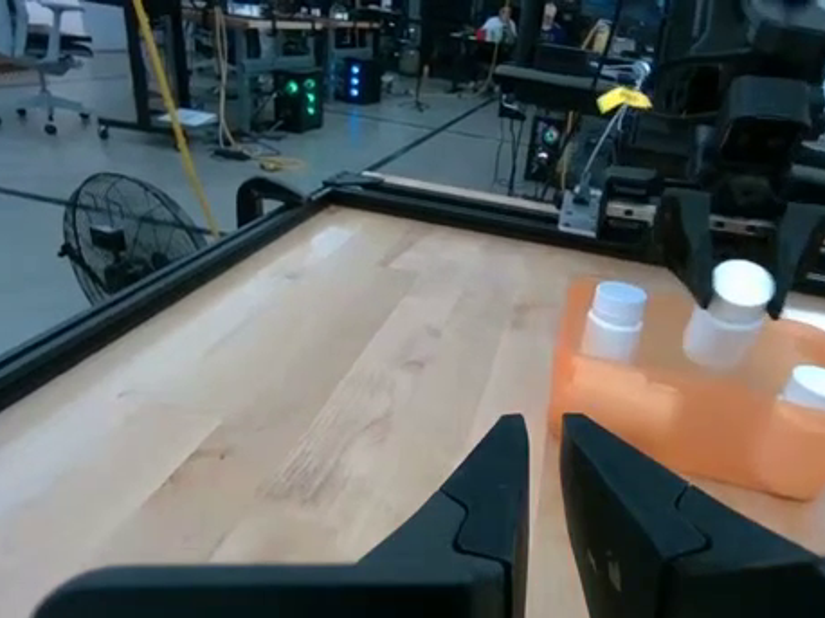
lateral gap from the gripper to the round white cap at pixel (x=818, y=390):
right by 17.4 cm
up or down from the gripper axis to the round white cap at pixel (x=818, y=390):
down
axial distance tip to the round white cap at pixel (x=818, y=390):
19.6 cm
